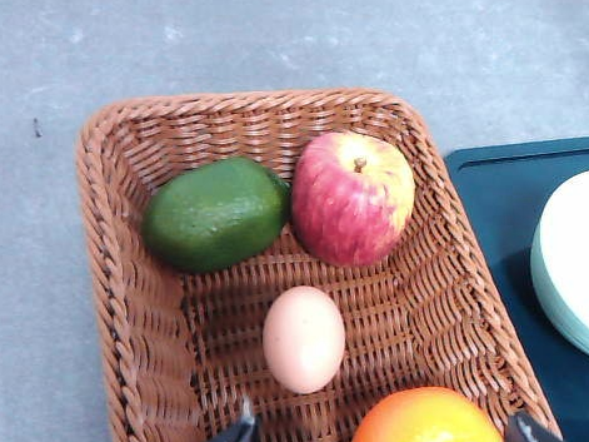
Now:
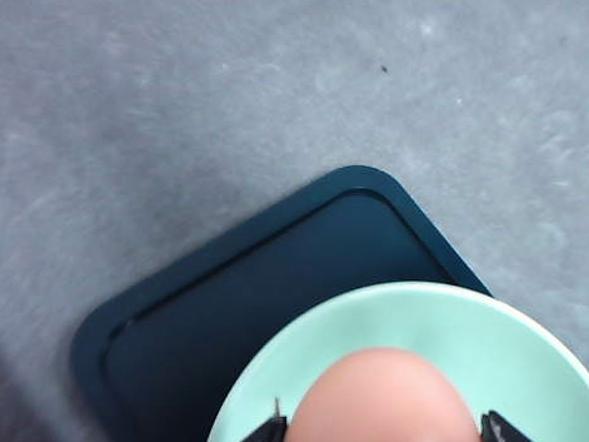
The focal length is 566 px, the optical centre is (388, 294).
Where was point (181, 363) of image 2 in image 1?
[493, 193]
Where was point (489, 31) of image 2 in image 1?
out of view
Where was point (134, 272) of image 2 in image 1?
[474, 144]
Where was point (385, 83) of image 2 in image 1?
out of view
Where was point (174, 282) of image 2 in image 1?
[498, 154]
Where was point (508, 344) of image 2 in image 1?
out of view
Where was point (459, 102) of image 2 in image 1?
out of view
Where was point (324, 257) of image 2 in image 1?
hidden
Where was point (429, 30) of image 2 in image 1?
out of view
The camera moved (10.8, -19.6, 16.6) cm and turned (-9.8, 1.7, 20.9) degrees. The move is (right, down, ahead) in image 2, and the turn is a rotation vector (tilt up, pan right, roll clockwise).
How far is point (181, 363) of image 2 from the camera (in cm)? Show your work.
Match in image 1: (493, 193)
Lens distortion: small
Corrected for the turn = (493, 193) rotated by (9.8, -1.7, -20.9) degrees = (418, 62)
Disparity in y = 62 - 363 = -301 px
Pixels from centre = 62 - 294 = -232 px
Depth = (focal length * move down - pixels from centre * move ahead) / disparity = (566 * (-19.6) - (-232) * 16.6) / (-301) = (-11093.6 - (-3851.2)) / (-301) = -7242.4 / (-301) = 24.1 cm
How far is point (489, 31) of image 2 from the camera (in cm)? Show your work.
Match in image 1: out of view, so can't triangulate
Depth by eye ≈ 33.1 cm
